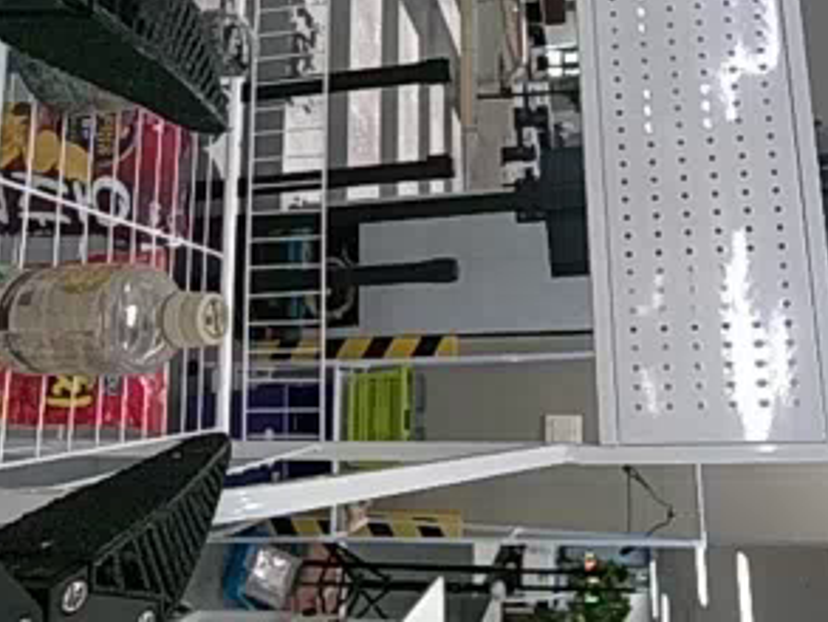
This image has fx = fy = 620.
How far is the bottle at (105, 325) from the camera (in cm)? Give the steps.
Physical span ≈ 6.0 cm
Endpoints: (105, 264), (105, 374)
Span in the image = 374 − 264 = 110 px
Depth = focal length × physical span ÷ span in the image = 620 × 6.0 ÷ 110 = 33.8 cm
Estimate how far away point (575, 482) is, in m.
2.03
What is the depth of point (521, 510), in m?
2.05
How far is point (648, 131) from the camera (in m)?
0.54
